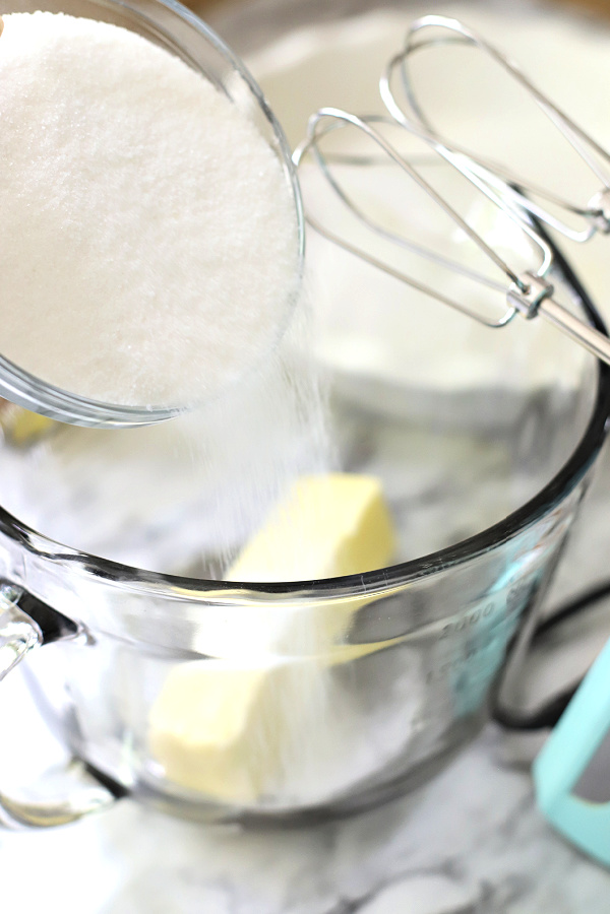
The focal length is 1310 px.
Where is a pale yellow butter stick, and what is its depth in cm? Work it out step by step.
Position in the image: (275, 696)
Edges: (198, 790), (363, 476)
Span in pixels = √((363 - 198)² + (790 - 476)²) = 355 px
True span ≈ 10.0 cm
Distance from the camera = focal length × true span / span in pixels = 1310 × 10.0 / 355 = 36.9 cm
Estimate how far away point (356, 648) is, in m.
0.343
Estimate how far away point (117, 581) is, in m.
0.322
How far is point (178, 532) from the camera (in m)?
0.478
